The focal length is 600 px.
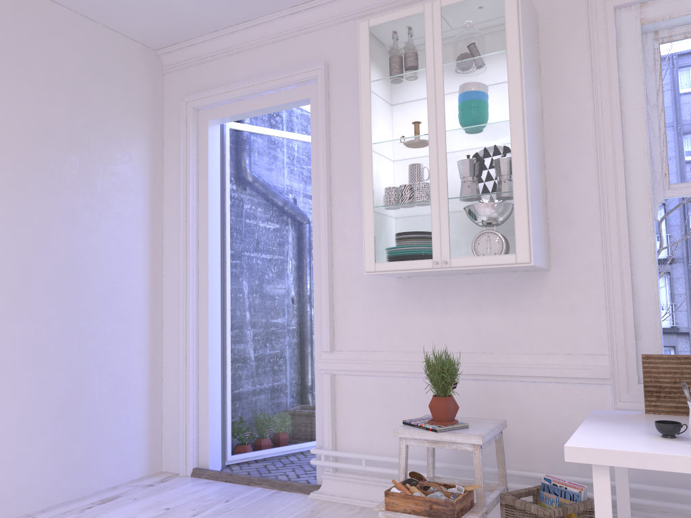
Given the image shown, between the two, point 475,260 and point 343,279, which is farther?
point 343,279

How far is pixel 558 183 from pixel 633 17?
0.84 meters

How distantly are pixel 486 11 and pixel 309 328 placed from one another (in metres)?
2.65

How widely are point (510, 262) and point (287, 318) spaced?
223 centimetres

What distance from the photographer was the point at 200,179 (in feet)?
13.6

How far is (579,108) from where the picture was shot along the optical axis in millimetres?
2898

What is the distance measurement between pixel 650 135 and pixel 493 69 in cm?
84

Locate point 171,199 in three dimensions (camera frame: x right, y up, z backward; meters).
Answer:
(-1.22, 0.42, -4.19)

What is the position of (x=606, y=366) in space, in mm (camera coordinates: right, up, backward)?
(1201, -494, -2748)

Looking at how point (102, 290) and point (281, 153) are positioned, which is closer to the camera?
point (102, 290)

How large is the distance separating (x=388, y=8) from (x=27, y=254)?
246 centimetres

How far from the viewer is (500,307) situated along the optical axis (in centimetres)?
302

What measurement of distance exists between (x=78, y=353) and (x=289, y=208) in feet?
5.94

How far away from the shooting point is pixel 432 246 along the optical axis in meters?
2.80

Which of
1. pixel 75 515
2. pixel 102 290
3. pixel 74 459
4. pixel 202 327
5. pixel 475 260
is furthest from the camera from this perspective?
pixel 202 327

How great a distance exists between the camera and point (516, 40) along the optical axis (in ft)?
8.76

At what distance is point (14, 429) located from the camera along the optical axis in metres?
3.19

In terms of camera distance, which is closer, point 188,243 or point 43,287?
point 43,287

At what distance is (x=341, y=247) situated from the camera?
3.50 meters

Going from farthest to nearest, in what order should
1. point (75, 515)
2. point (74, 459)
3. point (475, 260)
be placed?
point (74, 459), point (75, 515), point (475, 260)

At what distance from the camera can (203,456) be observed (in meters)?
3.96

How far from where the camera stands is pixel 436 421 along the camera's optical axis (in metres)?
2.63

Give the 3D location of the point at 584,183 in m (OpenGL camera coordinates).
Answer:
(1.15, 0.36, -2.87)
